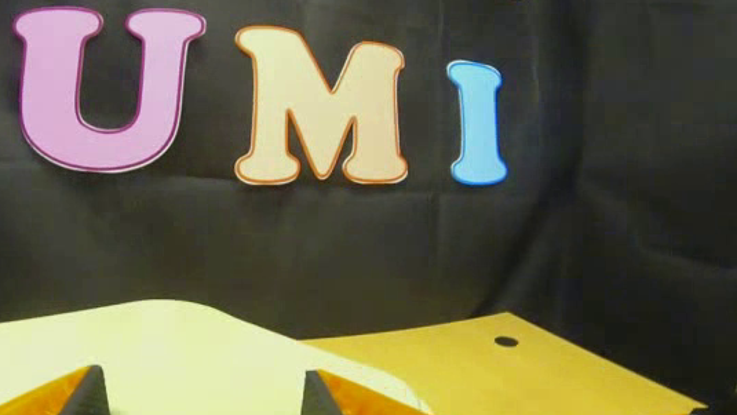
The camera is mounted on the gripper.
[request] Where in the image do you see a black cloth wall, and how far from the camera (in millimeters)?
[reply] x=208, y=235, 649 mm
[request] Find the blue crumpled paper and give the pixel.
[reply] not visible
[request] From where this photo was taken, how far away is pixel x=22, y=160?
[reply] 487 mm
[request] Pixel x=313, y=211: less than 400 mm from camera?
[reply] no
